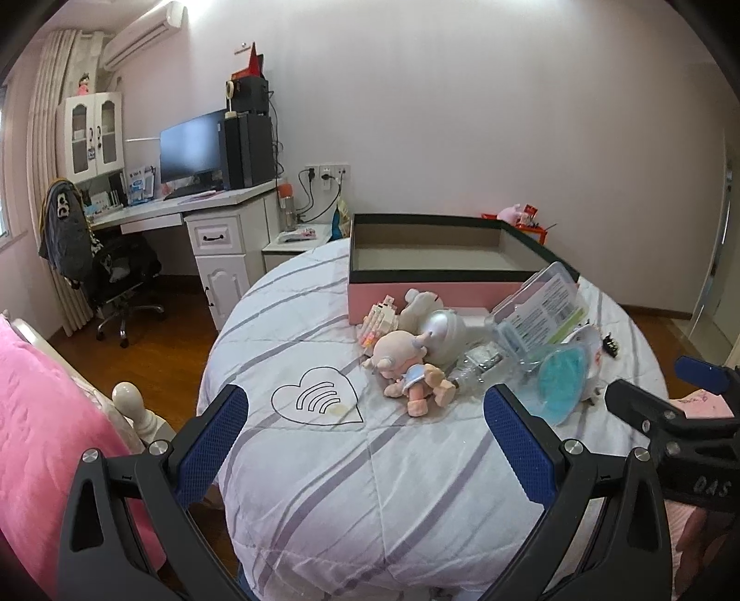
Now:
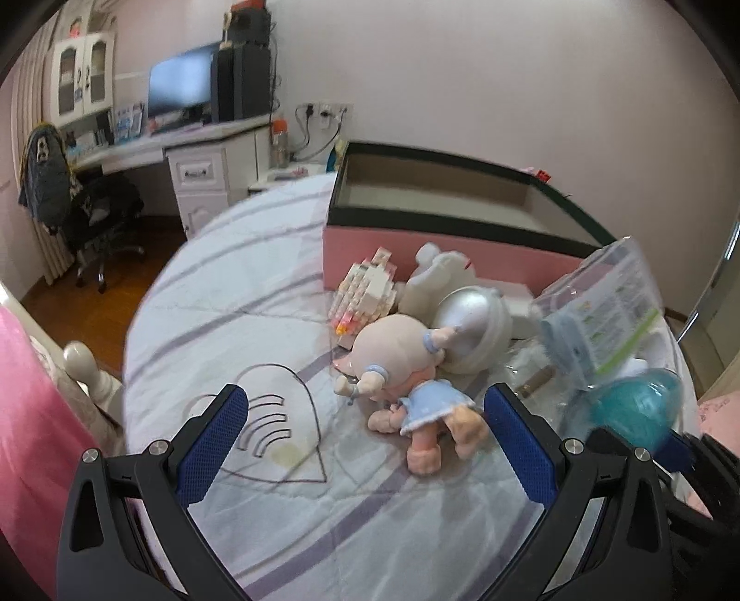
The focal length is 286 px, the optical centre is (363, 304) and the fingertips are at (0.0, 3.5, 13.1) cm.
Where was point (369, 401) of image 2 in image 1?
[384, 378]
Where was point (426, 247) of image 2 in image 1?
[410, 291]
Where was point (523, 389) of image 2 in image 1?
[480, 369]
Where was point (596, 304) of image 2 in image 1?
[527, 315]
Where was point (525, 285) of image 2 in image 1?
[484, 307]
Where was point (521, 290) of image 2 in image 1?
[481, 311]
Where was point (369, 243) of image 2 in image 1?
[378, 293]
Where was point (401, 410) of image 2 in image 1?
[402, 381]
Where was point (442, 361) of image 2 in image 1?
[426, 354]
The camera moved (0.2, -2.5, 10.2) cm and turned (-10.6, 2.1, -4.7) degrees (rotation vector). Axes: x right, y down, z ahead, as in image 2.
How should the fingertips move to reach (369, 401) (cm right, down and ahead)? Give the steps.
Same point in image 1: (384, 378)
Lens distortion: small
Corrected for the turn = (384, 378) rotated by (10.6, -2.1, 4.7) degrees = (369, 324)
Shift in y = 324 − 401 = -77 px
Pixels from centre = 324 − 304 = 20 px
Depth = (focal length × move down − pixels from centre × move ahead) ÷ shift = (286 × (-2.5) − 20 × 10.2) ÷ (-77) = (-715 − 204) ÷ (-77) = -919 ÷ (-77) = 11.9 cm
Right of the camera ≈ 0.3 cm
Down from the camera ≈ 4.2 cm
Offset = (right, down, depth) − fingertips = (0.3, 4.2, 11.9) − (0.0, 3.5, 13.1) = (0.3, 0.7, -1.2) cm
Is that point where the fingertips would close? yes
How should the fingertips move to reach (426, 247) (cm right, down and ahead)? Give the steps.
Same point in image 1: (410, 291)
Lens distortion: small
Corrected for the turn = (410, 291) rotated by (10.6, -2.1, 4.7) degrees = (403, 241)
Shift in x = 403 − 426 = -23 px
Pixels from centre = 403 − 363 = 40 px
Depth = (focal length × move right − pixels from centre × move ahead) ÷ shift = (286 × 0.2 − 40 × 10.2) ÷ (-23) = (57.2 − 408) ÷ (-23) = -350.8 ÷ (-23) = 15.3 cm
Right of the camera = (x − centre x) × depth ÷ focal length = (426 − 363) × 15.3 ÷ 286 = 3.4 cm
Down from the camera = (y − centre y) × depth ÷ focal length = (247 − 304) × 15.3 ÷ 286 = -3.0 cm
Offset = (right, down, depth) − fingertips = (3.4, -3.0, 15.3) − (0.0, 3.5, 13.1) = (3.4, -6.5, 2.2) cm
Is that point where the fingertips would close? no
